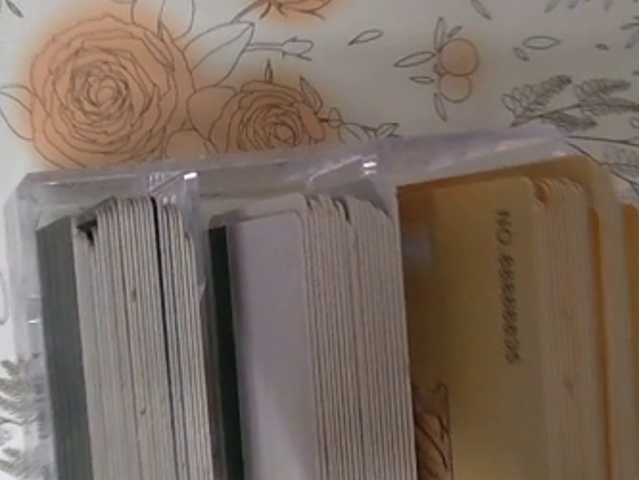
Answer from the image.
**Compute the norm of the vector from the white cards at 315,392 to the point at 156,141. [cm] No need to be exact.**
9 centimeters

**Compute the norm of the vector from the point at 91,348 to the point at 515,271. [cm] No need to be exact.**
7 centimeters

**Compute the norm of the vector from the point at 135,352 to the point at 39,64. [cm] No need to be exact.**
9 centimeters

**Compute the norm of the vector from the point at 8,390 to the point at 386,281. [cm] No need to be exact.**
11 centimeters

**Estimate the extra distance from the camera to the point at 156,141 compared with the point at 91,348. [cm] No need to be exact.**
6 centimeters

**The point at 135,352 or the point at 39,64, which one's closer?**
the point at 135,352

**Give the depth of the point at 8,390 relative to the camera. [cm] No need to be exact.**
19 centimeters

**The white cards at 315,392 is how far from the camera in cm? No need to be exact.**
13 centimeters

